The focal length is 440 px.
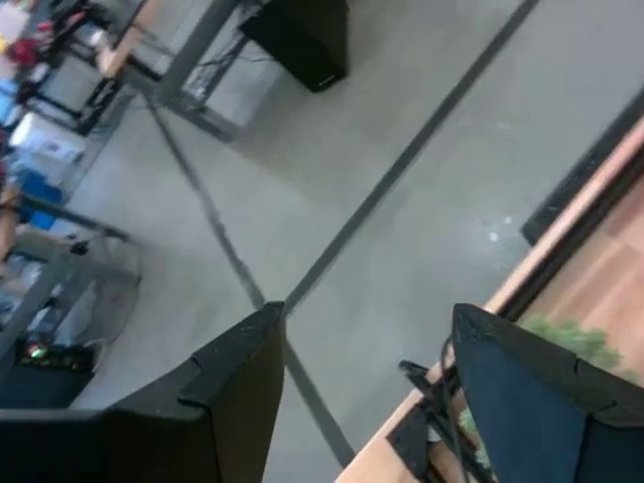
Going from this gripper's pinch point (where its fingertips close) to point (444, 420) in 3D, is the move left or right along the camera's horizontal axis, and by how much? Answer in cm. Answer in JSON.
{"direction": "right", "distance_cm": 12.8}

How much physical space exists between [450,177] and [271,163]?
1.18 meters

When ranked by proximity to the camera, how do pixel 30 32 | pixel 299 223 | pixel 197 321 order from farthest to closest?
pixel 30 32, pixel 197 321, pixel 299 223

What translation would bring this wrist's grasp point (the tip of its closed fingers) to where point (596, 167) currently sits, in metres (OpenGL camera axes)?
(0.532, 0.168, -0.736)

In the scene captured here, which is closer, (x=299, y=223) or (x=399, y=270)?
(x=399, y=270)

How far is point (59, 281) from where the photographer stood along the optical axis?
2839 millimetres

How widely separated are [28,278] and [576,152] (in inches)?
130.03

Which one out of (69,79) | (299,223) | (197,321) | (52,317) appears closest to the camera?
(299,223)

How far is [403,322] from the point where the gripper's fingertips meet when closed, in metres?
1.51

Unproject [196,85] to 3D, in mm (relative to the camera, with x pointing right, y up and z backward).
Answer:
(-814, 1016, -2849)

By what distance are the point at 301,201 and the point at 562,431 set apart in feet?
7.12

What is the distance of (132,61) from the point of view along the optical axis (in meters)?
2.62

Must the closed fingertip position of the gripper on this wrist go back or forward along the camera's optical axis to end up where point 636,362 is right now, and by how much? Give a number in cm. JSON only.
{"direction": "forward", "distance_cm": 30.8}

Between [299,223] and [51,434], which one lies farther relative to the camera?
[299,223]

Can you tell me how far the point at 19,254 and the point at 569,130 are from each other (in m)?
3.01

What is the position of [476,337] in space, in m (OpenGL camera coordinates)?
(0.032, -0.020, -0.089)

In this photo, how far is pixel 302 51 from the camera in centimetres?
216.5

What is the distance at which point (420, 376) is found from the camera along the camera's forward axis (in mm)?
527

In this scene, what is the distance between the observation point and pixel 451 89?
1.81 m

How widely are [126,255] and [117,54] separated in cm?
158.2

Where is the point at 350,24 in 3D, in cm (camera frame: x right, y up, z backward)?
(16.6, 123.4, -247.6)

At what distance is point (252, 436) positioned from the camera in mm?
75

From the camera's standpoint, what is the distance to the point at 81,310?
10.862 ft

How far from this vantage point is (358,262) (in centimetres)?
181.5

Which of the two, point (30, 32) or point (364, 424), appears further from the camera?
point (30, 32)

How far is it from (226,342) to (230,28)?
2960 mm

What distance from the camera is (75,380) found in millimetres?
2989
